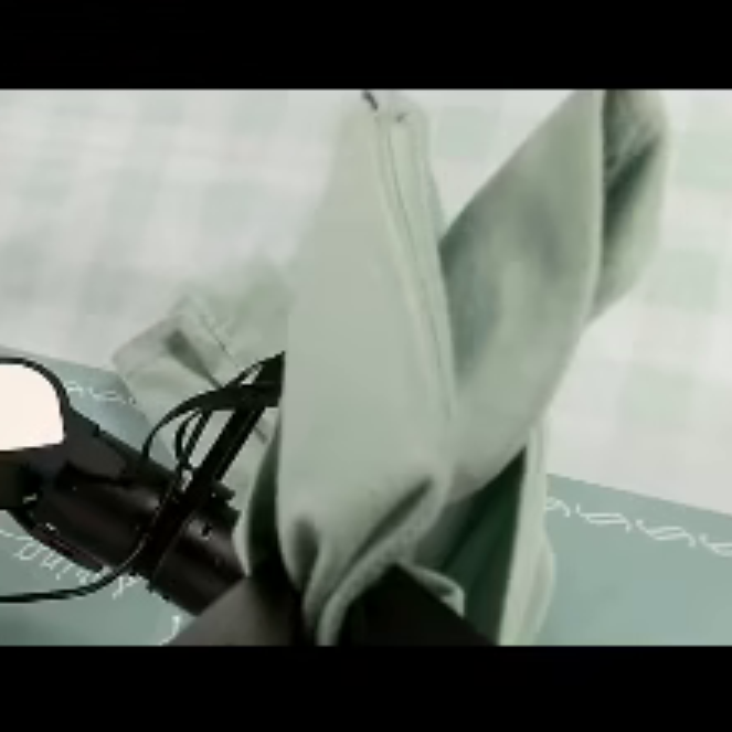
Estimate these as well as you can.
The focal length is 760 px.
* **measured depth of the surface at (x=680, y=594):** 43.2 centimetres.
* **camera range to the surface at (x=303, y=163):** 55.6 centimetres.
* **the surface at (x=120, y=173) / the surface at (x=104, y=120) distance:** 5.2 centimetres.
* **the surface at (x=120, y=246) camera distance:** 57.2 centimetres.
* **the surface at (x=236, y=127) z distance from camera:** 57.7 centimetres.
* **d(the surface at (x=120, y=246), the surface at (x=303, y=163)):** 15.1 centimetres.
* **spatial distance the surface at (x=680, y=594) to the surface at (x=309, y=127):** 39.5 centimetres.
